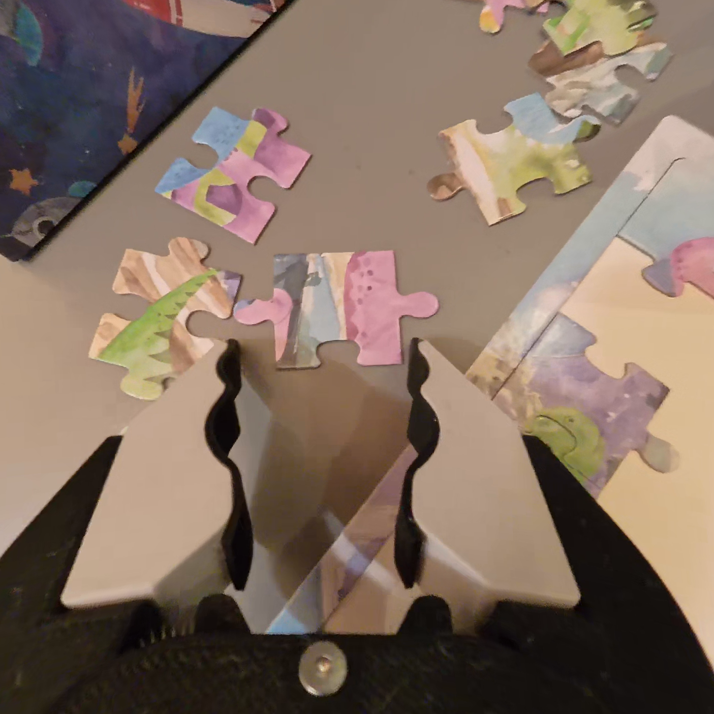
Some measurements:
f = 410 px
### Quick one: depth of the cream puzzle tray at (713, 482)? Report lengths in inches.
5.8

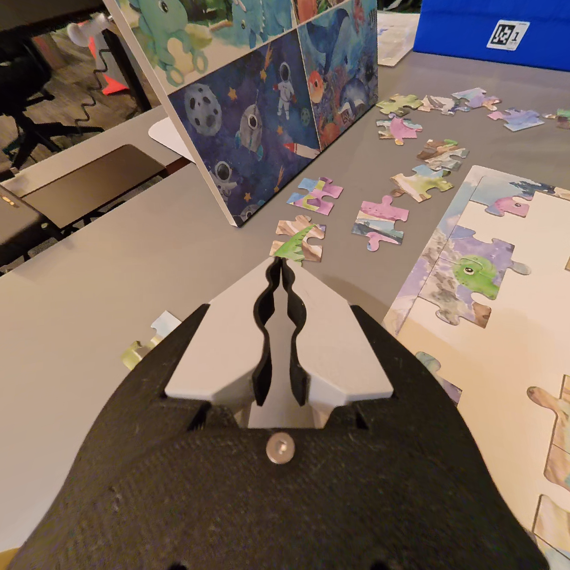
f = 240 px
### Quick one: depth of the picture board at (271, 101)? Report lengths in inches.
8.7

